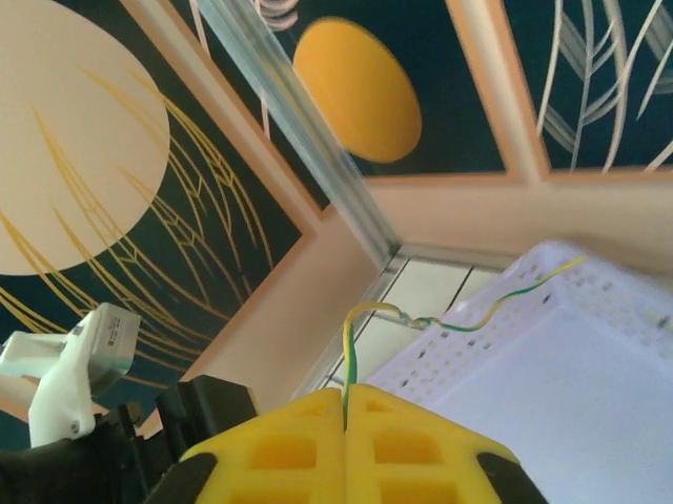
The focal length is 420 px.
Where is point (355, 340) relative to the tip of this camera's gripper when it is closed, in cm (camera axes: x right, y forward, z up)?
(2.3, 44.3, -7.4)

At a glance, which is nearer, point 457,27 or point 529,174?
point 457,27

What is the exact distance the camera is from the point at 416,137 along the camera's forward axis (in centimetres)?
46.4

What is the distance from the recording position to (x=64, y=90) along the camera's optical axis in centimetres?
38.4

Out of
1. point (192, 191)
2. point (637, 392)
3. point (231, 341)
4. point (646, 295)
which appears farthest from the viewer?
point (231, 341)

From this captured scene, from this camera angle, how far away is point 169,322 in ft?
1.545

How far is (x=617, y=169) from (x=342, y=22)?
286 millimetres

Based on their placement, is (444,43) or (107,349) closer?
(107,349)

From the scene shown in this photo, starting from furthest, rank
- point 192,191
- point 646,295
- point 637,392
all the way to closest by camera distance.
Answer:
point 192,191, point 637,392, point 646,295

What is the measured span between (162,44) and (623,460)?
21.97 inches

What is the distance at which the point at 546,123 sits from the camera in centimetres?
35.8

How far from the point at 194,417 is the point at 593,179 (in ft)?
1.233

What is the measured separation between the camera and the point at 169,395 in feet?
0.712

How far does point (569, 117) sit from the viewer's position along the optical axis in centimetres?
34.3

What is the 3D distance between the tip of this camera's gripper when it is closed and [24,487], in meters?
0.160

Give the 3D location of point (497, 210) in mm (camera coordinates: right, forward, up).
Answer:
(184, 473, 52)

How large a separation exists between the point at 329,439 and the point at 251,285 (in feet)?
1.566

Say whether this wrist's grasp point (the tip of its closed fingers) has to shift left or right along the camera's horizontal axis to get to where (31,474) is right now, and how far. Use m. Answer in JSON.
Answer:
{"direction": "left", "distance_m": 0.130}

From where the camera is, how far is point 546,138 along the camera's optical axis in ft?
1.209

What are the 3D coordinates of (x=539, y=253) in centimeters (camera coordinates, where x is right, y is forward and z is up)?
(18.5, 37.6, 0.3)

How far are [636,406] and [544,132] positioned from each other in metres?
0.238

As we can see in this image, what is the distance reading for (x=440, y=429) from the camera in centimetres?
7.0

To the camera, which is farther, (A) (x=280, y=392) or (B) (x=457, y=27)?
(A) (x=280, y=392)

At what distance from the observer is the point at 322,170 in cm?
57.0

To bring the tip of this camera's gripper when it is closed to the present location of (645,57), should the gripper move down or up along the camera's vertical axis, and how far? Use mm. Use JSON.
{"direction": "up", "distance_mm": 170}

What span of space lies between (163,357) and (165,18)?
36.7 cm

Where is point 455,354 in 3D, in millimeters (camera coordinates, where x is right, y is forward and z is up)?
(115, 397, -94)
